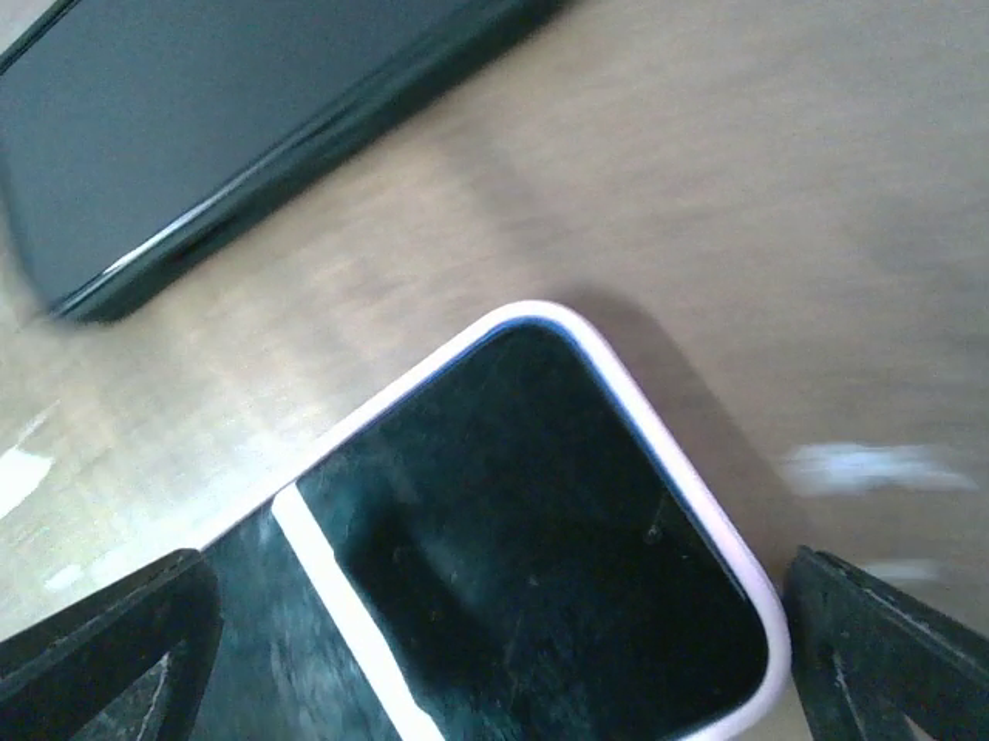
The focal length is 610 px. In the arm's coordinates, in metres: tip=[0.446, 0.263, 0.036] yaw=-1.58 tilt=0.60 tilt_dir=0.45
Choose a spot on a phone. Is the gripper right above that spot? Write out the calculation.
Phone: pixel (499, 556)
Going straight down, the gripper lands at: (521, 570)
Gap right in the picture ≈ -0.004 m
Gap up in the picture ≈ 0.002 m
Picture right, in the arm's axes = (cos(yaw), sin(yaw)) = (cos(-1.58), sin(-1.58)) = (-0.009, -1.000)
Picture up, in the arm's axes = (-sin(yaw), cos(yaw)) = (1.000, -0.009)
Move = gap right × picture right + gap up × picture up = -0.004 × (-0.009, -1.000) + 0.002 × (1.000, -0.009) = (0.002, 0.004) m
Goal = tip + move = (0.446, 0.263) + (0.002, 0.004) = (0.448, 0.267) m
Length of the move = √(0.002² + 0.004²) = 0.004 m
Lined up (within 0.02 m)? 0.004 < 0.02, so yes
